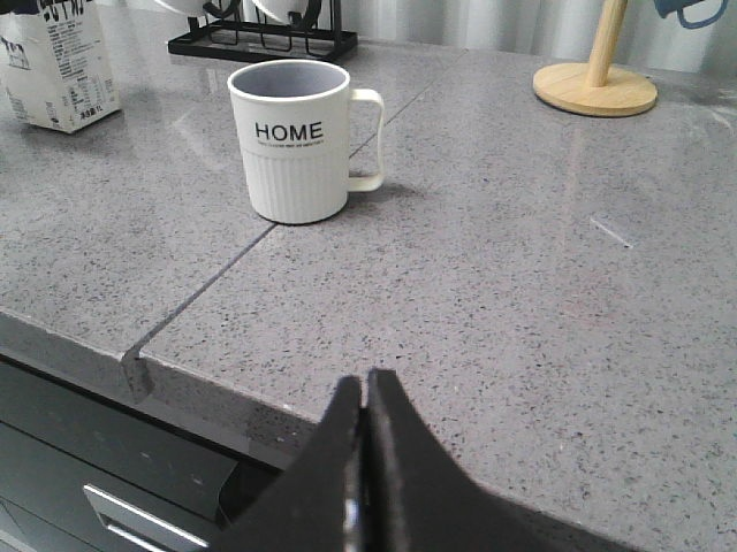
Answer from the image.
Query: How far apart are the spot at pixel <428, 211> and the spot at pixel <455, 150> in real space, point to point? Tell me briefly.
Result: roughly 0.11 m
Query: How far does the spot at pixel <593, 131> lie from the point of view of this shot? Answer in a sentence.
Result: I'd estimate 0.54 m.
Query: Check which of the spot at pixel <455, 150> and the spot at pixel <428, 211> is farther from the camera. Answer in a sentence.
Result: The spot at pixel <455, 150> lies farther out.
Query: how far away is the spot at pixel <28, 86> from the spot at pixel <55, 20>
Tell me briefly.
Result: About 0.07 m apart.
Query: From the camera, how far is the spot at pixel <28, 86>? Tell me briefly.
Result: Depth: 0.52 m.
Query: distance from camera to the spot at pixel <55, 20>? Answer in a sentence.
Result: I'd estimate 0.50 m.
